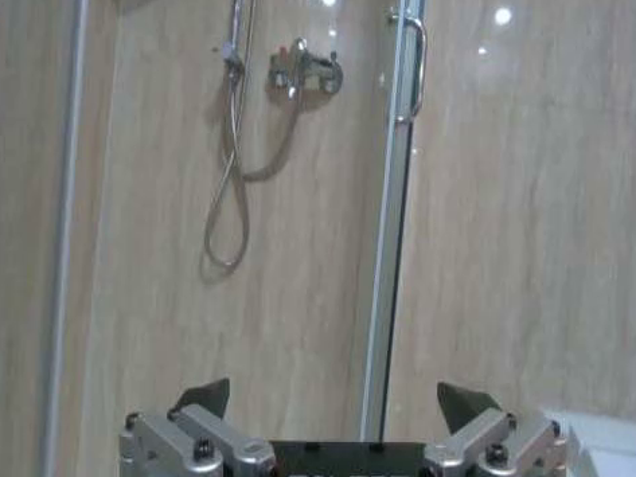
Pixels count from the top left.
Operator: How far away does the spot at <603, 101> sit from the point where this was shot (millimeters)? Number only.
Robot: 1183
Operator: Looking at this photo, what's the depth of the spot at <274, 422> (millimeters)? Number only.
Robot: 1194
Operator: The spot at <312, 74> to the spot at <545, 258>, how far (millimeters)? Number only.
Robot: 725
